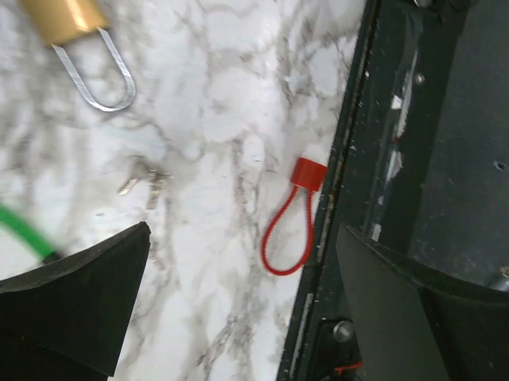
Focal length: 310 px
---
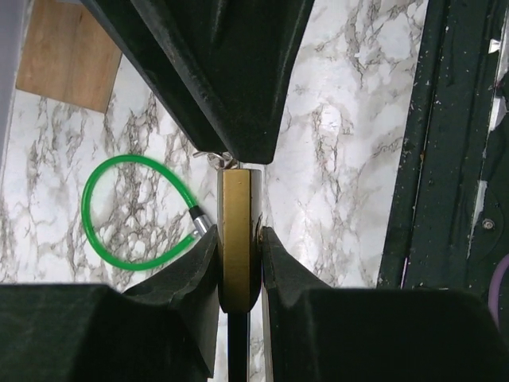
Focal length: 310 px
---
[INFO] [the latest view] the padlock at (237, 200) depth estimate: 93 millimetres
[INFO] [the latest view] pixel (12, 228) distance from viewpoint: 599 millimetres
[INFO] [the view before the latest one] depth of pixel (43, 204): 289 millimetres
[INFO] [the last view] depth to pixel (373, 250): 392 millimetres
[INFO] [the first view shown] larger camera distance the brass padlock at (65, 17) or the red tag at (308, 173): the red tag
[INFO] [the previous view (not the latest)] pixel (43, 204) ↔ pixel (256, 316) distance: 255 millimetres
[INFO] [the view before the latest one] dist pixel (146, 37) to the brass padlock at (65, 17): 66 millimetres
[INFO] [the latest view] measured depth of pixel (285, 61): 88 millimetres
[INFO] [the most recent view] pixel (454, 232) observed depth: 364 millimetres
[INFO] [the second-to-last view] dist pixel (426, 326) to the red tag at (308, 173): 278 millimetres
